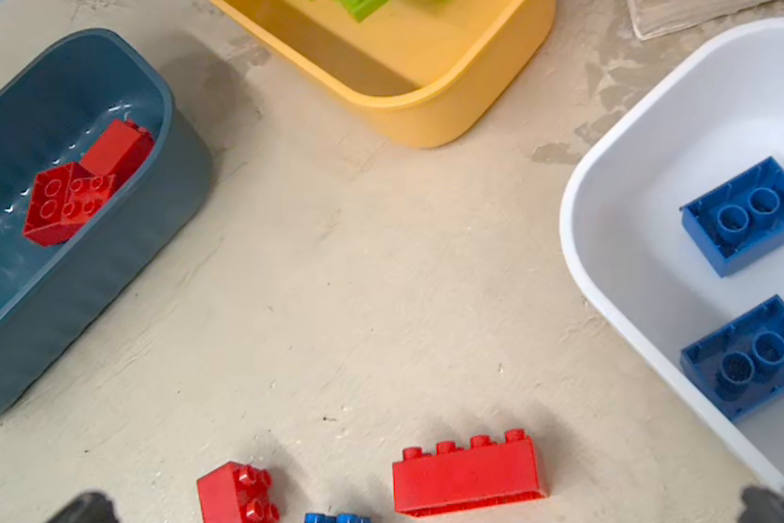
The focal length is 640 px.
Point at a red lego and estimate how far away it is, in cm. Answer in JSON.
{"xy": [452, 479], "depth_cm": 28.0}
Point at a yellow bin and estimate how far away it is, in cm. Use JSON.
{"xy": [358, 58], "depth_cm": 45.9}
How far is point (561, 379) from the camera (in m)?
0.32
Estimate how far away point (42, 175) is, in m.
0.46
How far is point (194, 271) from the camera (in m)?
0.41
